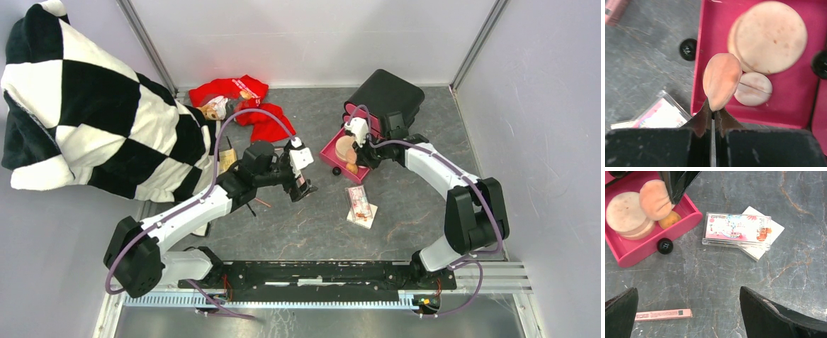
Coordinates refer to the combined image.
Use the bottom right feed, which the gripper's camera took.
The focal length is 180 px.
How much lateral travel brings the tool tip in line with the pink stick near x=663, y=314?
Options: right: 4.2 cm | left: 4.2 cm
left: 4.2 cm
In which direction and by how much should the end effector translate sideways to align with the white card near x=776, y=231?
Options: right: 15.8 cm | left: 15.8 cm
right: 15.8 cm
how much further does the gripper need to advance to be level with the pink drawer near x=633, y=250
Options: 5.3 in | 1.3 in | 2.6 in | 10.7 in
5.3 in
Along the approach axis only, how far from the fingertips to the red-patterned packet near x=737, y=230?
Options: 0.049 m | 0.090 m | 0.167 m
0.167 m
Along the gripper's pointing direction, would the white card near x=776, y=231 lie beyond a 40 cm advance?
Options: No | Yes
No
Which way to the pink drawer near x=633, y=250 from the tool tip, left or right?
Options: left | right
left
